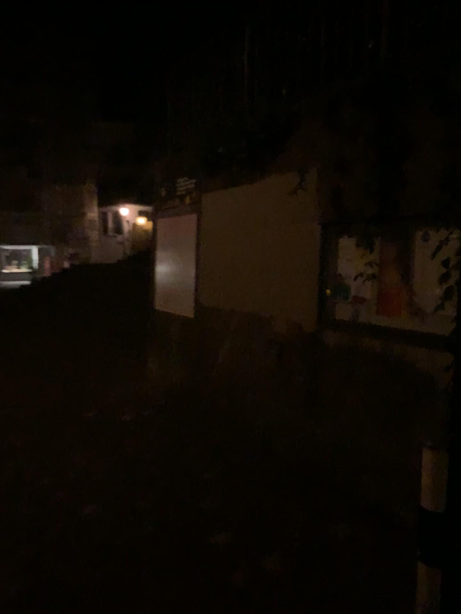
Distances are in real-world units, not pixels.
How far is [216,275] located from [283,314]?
98 centimetres

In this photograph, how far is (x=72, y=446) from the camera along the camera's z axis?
3812mm

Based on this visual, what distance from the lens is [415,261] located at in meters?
2.56

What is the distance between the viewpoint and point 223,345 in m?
4.17

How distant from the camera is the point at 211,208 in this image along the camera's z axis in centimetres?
436

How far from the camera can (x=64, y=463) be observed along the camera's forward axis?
11.6 ft

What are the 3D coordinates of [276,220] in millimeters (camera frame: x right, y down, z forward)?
(317, -541, 3518)

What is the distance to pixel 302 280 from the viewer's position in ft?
10.8

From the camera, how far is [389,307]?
2705 mm

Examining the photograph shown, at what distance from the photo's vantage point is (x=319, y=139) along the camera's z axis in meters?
2.91

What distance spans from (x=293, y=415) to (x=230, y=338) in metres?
0.92

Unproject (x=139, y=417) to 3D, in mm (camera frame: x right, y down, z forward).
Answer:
(-766, 996, 4398)

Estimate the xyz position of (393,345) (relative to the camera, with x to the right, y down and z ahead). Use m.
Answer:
(0.84, 0.23, 2.64)

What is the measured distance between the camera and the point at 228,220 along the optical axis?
4.09m
